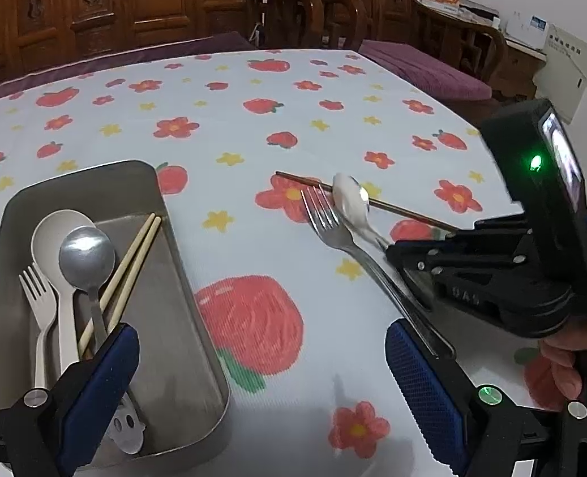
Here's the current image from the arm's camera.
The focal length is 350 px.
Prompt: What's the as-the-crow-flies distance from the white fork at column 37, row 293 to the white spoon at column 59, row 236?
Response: 46 millimeters

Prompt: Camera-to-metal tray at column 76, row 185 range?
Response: 230 millimeters

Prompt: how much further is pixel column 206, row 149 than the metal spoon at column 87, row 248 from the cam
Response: 148 millimeters

